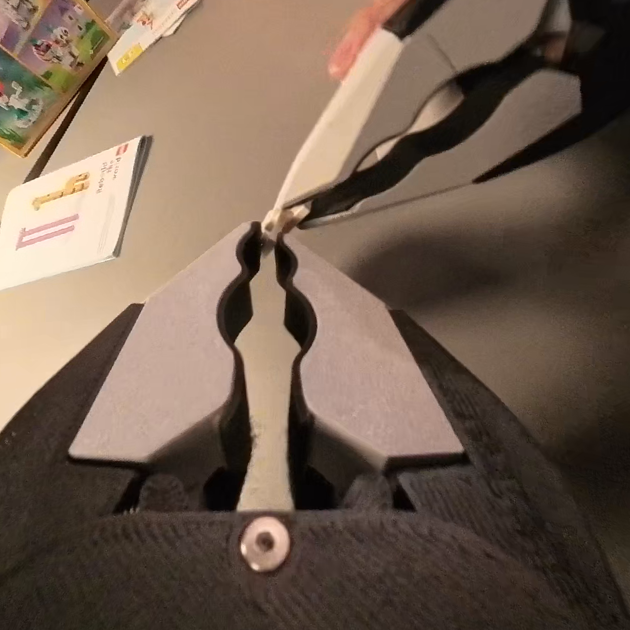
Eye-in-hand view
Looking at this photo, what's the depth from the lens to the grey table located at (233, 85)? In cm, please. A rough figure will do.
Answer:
31cm, roughly.
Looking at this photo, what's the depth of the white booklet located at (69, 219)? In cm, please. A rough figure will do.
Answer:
32cm, roughly.
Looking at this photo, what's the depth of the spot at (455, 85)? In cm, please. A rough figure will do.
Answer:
15cm, roughly.
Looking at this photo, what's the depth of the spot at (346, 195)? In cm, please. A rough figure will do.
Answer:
14cm, roughly.
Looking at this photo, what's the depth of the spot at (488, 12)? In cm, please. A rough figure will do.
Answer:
11cm, roughly.
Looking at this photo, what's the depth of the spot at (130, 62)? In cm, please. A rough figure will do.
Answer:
40cm, roughly.
